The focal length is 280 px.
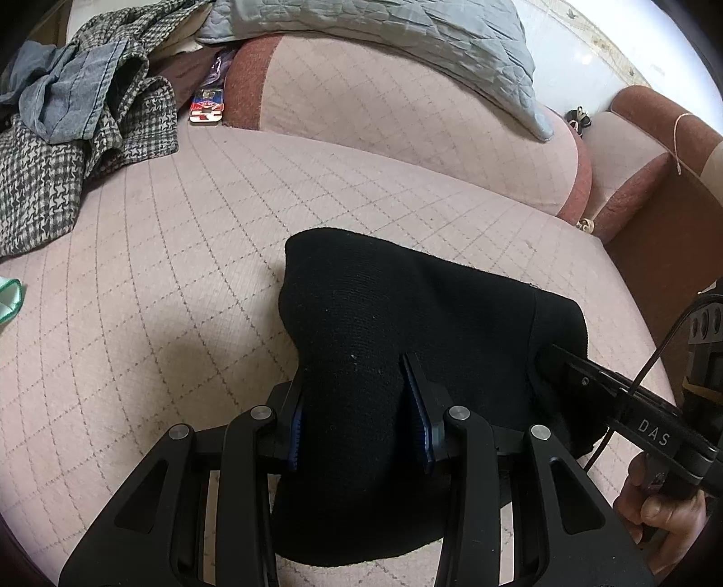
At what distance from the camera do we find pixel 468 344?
135mm

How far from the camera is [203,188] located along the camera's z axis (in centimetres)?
21.5

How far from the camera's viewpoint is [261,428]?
0.07m

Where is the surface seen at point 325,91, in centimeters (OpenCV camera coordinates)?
(-4.7, -29.0, 31.5)

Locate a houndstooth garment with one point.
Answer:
[68,149]

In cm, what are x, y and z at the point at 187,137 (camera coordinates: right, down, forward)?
(-23.0, -21.5, 27.8)

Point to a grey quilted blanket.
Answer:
(406,40)

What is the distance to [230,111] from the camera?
32.8cm

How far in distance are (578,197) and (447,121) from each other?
12.47 inches

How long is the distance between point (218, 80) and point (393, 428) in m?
0.53

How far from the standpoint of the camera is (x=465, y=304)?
0.471 feet

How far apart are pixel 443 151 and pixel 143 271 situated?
1.323 feet

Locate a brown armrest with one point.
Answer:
[651,131]

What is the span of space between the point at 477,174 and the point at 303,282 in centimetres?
38.6

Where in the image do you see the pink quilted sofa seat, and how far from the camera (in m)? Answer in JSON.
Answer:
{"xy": [180, 235], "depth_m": 0.174}

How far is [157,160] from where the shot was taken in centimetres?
23.2

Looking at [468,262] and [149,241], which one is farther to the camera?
[468,262]

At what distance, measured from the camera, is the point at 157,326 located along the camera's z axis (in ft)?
0.43

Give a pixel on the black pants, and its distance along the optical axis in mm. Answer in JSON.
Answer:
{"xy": [384, 307], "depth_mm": 121}

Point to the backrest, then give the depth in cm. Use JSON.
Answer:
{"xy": [361, 118], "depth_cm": 33.9}

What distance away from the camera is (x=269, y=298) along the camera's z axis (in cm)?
16.4

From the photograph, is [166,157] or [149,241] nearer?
[149,241]
